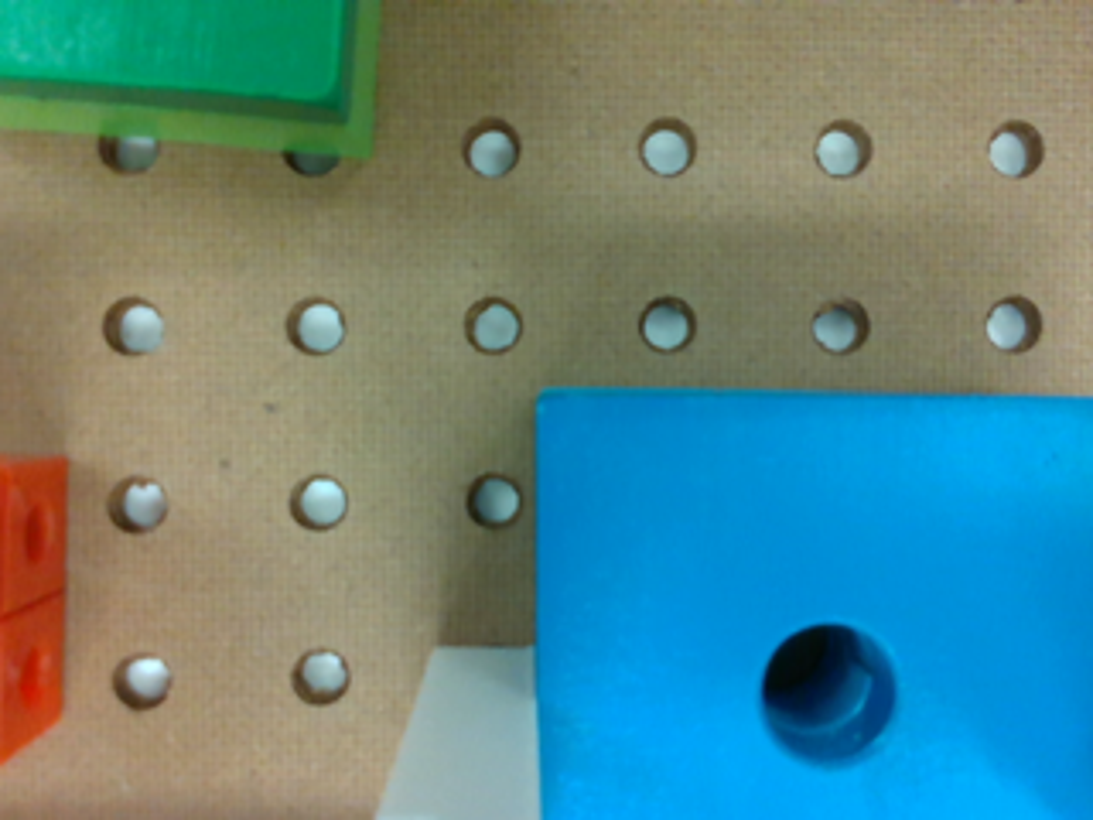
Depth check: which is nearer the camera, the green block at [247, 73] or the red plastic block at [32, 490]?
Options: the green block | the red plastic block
the green block
